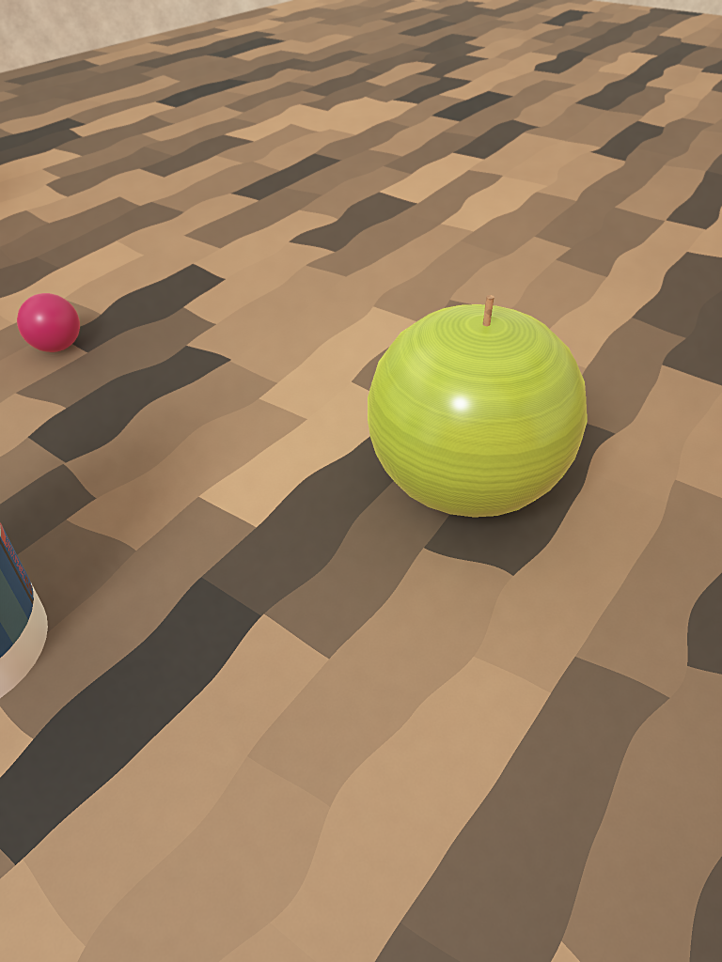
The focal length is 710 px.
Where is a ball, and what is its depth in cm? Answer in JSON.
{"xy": [48, 322], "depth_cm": 33.8}
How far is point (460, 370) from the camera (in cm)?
22.7
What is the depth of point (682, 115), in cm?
63.3
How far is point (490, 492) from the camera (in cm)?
23.6
